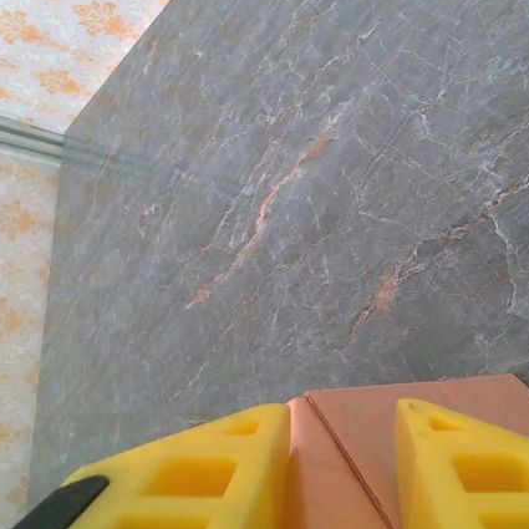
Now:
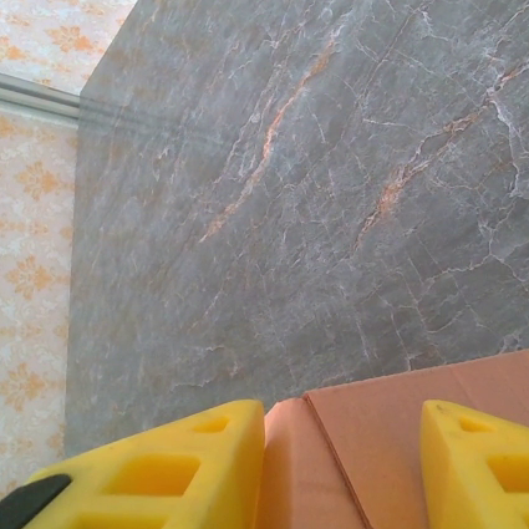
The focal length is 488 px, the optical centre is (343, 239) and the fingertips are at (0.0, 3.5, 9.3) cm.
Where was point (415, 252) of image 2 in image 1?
[410, 354]
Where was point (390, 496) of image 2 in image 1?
out of view
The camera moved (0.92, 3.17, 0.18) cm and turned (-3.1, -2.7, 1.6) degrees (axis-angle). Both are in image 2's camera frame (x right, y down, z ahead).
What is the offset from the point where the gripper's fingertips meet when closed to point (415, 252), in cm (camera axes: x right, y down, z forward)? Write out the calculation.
In image 1: (410, 354)
Lens distortion: small
Corrected for the turn = (410, 354) rotated by (3.1, 2.7, -1.6) degrees = (436, 325)
Shift in y = 325 - 252 = 73 px
Pixels from centre = 325 - 239 = 86 px
Depth = (focal length × move down - pixels from centre × move ahead) / shift = (488 × 3.17 - 86 × 0.18) / 73 = (1546.96 - 15.48) / 73 = 1531.48 / 73 = 21.0 cm
Right of the camera = (x - centre x) × depth / focal length = (415 - 343) × 21.0 / 488 = 3.1 cm
Down from the camera = (y - centre y) × depth / focal length = (252 - 239) × 21.0 / 488 = 0.6 cm
From the fingertips = (right, down, depth) - fingertips = (3.1, 0.6, 21.0) - (0.0, 3.5, 9.3) = (3.1, -2.9, 11.7) cm
Would the fingertips close on that exact spot? no
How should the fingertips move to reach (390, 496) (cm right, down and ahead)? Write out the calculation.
In image 1: out of view, so can't triangulate
Depth ≈ 9.0 cm
Right of the camera = (x - centre x) × depth / focal length = (390 - 343) × 9.0 / 488 = 0.9 cm
Down from the camera = (y - centre y) × depth / focal length = (496 - 239) × 9.0 / 488 = 4.7 cm
From the fingertips = (right, down, depth) - fingertips = (0.9, 4.7, 9.0) - (0.0, 3.5, 9.3) = (0.9, 1.2, -0.3) cm
Would the fingertips close on that exact spot? yes
